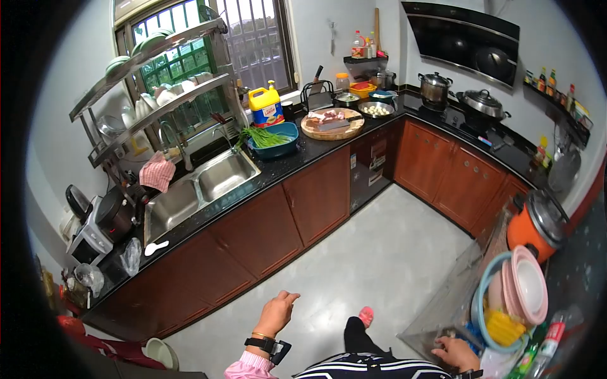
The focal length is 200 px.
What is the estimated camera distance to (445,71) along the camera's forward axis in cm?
135.8

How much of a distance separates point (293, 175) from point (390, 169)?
3.529 ft

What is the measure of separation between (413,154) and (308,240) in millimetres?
1052

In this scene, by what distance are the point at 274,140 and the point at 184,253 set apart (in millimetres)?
761

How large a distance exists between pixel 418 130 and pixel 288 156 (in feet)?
3.21

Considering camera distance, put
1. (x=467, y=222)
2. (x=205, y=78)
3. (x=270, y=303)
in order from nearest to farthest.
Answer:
(x=270, y=303), (x=205, y=78), (x=467, y=222)

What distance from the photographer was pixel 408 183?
1.63 m

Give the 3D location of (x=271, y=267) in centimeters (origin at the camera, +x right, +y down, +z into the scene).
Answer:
(-35.1, 54.1, 120.3)

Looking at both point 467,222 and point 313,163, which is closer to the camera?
point 313,163

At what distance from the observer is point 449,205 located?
1.31m

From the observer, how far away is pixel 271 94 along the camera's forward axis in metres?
1.08

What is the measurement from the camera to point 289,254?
128.2cm

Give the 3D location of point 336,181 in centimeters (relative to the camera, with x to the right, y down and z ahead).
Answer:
(8.3, -3.4, 121.5)

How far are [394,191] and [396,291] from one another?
94.1 centimetres

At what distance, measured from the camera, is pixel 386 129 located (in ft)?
4.14

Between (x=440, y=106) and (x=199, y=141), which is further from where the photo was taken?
(x=440, y=106)

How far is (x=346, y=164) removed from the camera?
46.34 inches

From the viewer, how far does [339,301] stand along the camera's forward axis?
3.698 feet

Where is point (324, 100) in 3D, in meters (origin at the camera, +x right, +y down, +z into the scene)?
(0.006, -0.638, 1.336)

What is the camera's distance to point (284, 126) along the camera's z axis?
1.08 meters

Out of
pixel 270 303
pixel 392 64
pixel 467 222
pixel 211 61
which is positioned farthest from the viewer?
pixel 392 64

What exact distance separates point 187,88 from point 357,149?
1014 mm
